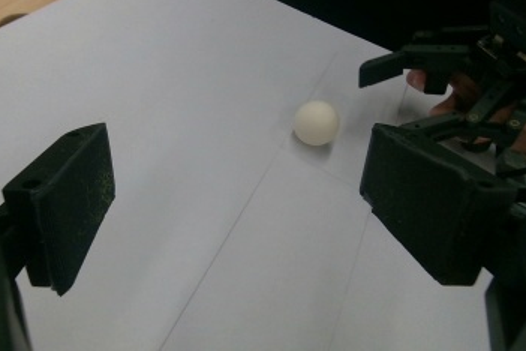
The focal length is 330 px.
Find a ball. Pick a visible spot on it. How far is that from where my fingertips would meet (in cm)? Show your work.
Where the fingertips would meet: pixel (231, 157), depth ≈ 10.8 cm
Ball: pixel (318, 125), depth ≈ 27.8 cm
Ahead = object depth - fingertip depth = 27.8 - 10.8 = 17.0 cm
Right of the fingertips ≈ 8.2 cm
Down from the fingertips ≈ -3.5 cm
Total distance = sqrt(ahead^2 + right^2 + down^2) = sqrt(17.0^2 + 8.2^2 + (-3.5)^2) = 19.2 cm
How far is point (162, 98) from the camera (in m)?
0.31
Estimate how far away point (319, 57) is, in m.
0.40
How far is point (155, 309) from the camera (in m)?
0.20
